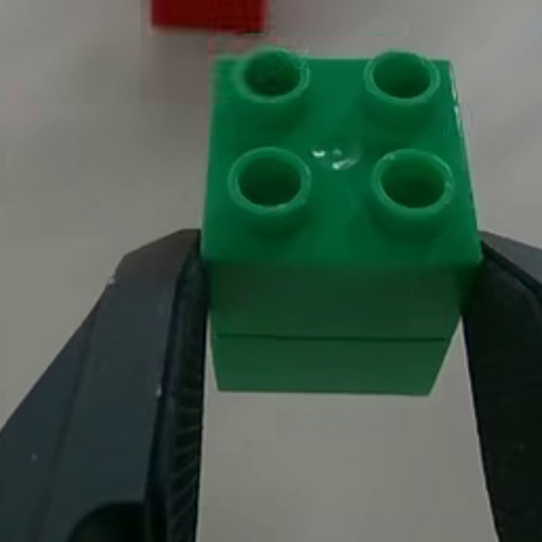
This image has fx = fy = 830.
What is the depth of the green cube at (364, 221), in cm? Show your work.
Actual span ≈ 3.0 cm
Endpoints: (204, 219), (475, 224)
Span in the image = √((475 − 204)² + (224 − 219)²) = 271 px
Distance = focal length × actual span ÷ span in the image = 830 × 3.0 ÷ 271 = 9.2 cm
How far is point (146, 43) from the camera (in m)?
0.22
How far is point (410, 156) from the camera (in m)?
0.09
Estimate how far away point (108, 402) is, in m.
0.07
